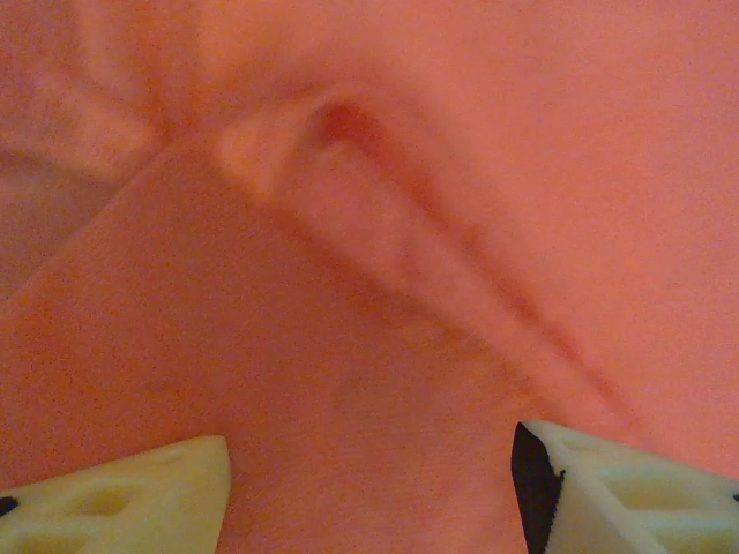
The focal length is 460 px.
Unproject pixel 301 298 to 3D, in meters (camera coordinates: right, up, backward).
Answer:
(-0.014, -0.005, -0.105)

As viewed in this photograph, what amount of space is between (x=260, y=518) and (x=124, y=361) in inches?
2.00

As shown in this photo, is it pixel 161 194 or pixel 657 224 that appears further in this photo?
pixel 657 224

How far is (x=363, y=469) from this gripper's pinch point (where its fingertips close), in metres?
0.028

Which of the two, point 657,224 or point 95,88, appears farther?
point 657,224

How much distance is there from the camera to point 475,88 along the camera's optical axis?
108mm

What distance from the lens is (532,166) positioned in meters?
0.116

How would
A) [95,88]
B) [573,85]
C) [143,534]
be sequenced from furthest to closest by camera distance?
[573,85], [95,88], [143,534]

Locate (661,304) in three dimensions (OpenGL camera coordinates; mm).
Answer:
(90, -8, -136)

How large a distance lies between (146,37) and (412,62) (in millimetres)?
56

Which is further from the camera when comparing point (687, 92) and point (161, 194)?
point (687, 92)

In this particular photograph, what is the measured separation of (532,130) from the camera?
11.4cm

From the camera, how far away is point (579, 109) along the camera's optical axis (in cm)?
11.7

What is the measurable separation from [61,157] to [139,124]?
0.053ft

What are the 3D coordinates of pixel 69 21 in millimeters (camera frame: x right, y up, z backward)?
(-55, 48, -85)

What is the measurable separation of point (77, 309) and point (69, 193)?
24 mm

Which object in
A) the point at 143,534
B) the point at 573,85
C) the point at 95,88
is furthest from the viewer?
the point at 573,85

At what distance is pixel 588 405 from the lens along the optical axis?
13.5cm

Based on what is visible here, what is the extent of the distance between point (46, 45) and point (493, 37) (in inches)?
3.71

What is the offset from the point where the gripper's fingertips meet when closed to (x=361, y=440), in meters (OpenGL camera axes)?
(-0.002, -0.007, -0.022)

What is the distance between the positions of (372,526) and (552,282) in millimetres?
83

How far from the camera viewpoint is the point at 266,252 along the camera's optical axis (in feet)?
0.331

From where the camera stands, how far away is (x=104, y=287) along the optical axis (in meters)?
0.094

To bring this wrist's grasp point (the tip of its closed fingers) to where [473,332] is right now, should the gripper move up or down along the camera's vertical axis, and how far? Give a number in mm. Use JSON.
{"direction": "up", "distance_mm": 20}

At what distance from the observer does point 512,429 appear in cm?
12.8

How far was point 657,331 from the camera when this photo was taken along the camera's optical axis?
13.8cm

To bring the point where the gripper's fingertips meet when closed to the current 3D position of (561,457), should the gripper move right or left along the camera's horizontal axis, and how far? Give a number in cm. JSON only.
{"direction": "right", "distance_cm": 3.2}
